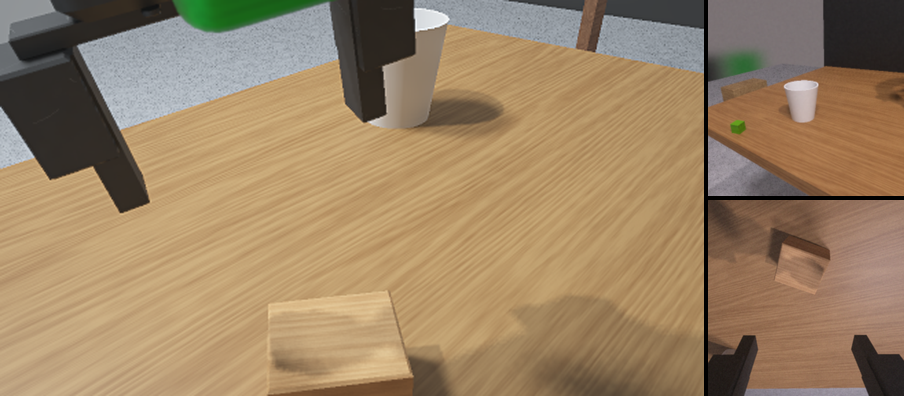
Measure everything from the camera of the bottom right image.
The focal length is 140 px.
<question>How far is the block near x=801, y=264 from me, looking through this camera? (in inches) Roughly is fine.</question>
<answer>~6in.</answer>
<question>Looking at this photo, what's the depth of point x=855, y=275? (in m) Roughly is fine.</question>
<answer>~0.20m.</answer>
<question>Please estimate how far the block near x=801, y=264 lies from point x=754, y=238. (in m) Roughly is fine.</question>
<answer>~0.08m.</answer>
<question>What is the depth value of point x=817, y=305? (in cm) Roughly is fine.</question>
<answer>~24cm.</answer>
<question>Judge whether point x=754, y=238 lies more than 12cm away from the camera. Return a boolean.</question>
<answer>True</answer>
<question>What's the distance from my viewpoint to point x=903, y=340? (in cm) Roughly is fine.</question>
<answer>~26cm.</answer>
